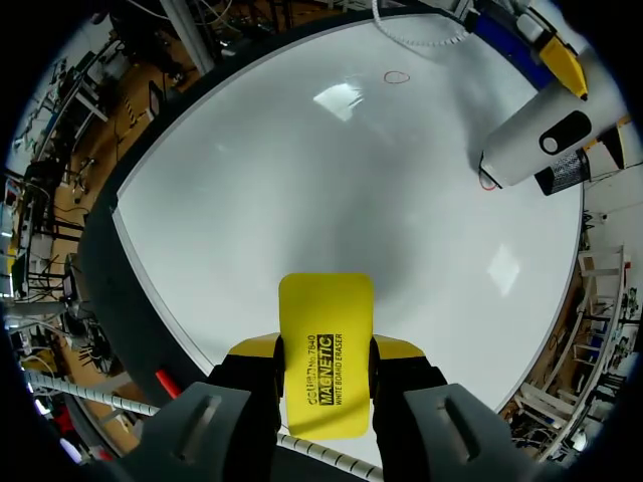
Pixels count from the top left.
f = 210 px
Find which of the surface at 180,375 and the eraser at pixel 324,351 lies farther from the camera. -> The surface at 180,375 sits farther back.
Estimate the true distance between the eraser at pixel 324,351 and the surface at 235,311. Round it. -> Around 0.10 meters.
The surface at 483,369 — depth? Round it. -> Depth: 0.16 meters.
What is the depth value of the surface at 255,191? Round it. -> Estimated at 0.17 meters.
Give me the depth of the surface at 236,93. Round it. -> It's roughly 0.19 meters from the lens.
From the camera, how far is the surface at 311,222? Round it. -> Close to 0.17 meters.
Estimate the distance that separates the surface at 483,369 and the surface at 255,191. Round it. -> It's about 0.30 meters.
